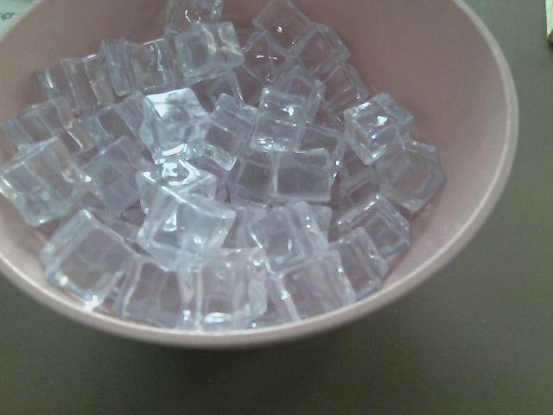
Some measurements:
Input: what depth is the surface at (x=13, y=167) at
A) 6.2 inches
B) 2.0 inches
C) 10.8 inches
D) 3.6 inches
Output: A)
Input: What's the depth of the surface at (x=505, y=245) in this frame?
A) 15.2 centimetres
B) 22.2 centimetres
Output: B)
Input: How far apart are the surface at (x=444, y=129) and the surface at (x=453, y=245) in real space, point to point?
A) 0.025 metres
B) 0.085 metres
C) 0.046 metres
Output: B)
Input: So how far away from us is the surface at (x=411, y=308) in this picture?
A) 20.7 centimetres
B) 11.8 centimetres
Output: A)
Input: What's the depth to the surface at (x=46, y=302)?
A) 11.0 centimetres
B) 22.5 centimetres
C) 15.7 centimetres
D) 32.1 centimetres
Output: A)
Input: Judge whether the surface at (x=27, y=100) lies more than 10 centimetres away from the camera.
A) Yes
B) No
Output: A)
